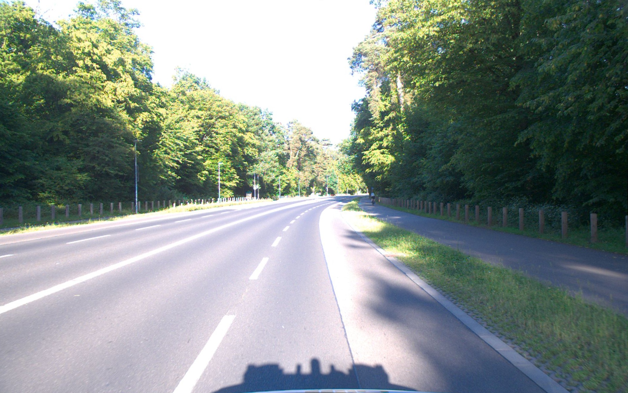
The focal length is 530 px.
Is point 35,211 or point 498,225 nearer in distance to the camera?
point 498,225

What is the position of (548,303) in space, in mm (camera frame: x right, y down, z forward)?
(3081, 1404, 7086)

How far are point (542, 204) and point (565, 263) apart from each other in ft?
34.4

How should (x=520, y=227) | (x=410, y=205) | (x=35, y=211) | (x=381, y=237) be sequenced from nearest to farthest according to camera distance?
(x=381, y=237), (x=520, y=227), (x=35, y=211), (x=410, y=205)

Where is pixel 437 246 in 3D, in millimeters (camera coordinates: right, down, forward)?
(3292, 1404, 14636)

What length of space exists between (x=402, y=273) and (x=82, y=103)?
31545mm

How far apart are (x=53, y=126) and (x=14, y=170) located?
20.8ft

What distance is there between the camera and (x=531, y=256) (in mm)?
12783

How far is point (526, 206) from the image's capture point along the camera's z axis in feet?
70.2

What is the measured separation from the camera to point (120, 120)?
37870 mm

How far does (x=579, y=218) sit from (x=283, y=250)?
10.8 meters

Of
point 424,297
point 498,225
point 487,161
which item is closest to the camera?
point 424,297

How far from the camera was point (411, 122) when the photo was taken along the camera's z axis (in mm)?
47246

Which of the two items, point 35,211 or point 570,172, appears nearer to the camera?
point 570,172

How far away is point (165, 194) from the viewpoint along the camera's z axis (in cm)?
5707

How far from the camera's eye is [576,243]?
1507 centimetres

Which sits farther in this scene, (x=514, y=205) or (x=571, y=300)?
(x=514, y=205)

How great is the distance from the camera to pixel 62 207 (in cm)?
3304

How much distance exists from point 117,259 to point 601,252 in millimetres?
11684

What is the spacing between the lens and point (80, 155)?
39.3 meters

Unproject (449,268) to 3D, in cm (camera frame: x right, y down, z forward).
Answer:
(267, 146, 1080)

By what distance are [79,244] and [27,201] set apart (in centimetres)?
1697

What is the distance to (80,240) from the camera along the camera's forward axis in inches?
666
